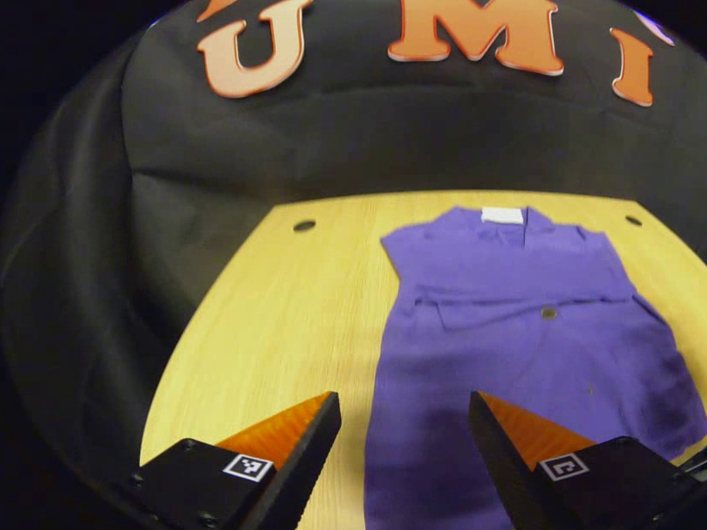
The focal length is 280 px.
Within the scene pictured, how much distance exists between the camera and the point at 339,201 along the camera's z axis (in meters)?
0.756

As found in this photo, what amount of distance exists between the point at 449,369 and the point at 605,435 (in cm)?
21.6

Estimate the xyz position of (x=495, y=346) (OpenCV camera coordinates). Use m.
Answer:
(0.172, 0.114, 0.291)

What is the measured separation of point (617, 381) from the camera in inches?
7.16

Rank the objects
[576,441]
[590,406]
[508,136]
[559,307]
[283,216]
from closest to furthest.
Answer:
1. [576,441]
2. [590,406]
3. [559,307]
4. [508,136]
5. [283,216]

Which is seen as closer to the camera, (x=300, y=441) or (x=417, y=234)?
(x=300, y=441)

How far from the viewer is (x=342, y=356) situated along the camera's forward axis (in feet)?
1.099

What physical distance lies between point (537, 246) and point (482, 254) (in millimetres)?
123

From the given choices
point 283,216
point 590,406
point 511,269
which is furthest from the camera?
point 283,216

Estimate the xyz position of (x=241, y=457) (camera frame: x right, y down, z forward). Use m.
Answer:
(-0.046, 0.076, 0.070)

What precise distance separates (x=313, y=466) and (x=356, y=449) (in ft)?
0.595

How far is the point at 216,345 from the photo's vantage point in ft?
1.272

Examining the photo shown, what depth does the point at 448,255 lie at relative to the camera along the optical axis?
46.6 cm

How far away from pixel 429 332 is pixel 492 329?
0.086 meters

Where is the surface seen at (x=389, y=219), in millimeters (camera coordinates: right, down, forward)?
(81, -120, 622)

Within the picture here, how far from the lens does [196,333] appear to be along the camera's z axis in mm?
417

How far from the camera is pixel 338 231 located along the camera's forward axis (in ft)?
2.021

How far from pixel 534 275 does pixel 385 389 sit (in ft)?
1.034

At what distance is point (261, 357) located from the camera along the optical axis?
354 mm

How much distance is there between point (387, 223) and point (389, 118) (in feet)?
0.945

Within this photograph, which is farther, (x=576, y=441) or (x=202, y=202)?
(x=202, y=202)

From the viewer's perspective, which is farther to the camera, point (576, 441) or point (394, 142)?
point (394, 142)

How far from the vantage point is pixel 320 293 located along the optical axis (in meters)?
0.447
